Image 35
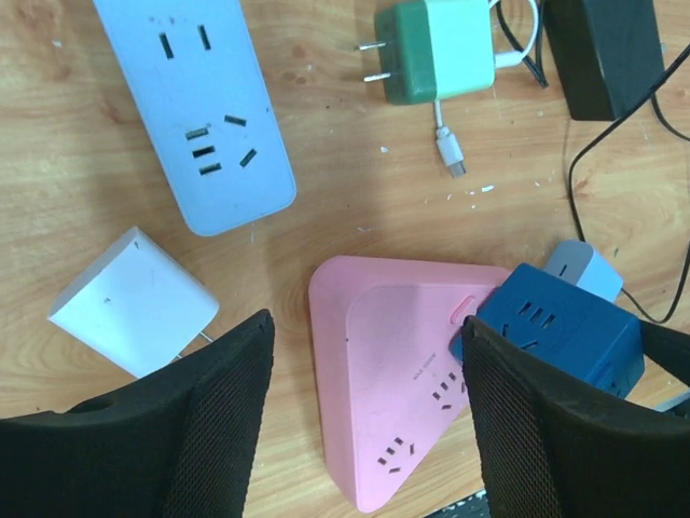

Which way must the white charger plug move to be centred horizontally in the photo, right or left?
right
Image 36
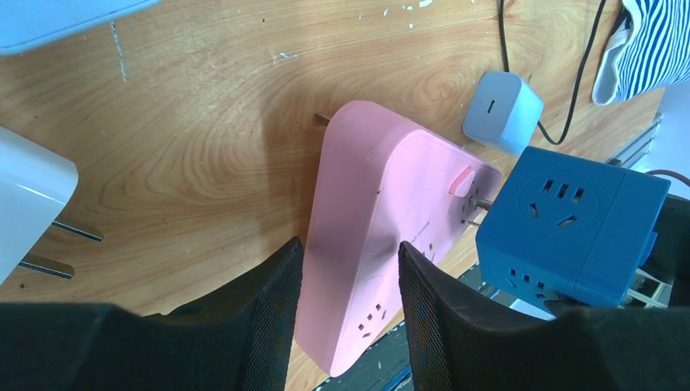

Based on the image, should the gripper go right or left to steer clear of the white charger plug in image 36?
left
